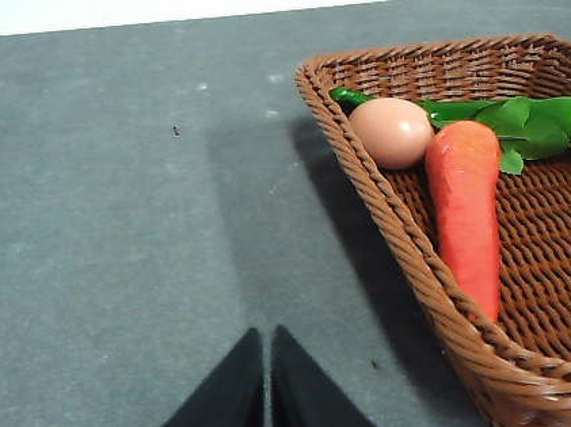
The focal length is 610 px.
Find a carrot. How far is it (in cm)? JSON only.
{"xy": [464, 153], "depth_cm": 33.3}
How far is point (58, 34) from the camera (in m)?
0.727
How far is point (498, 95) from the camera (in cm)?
46.3
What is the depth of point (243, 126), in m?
0.498
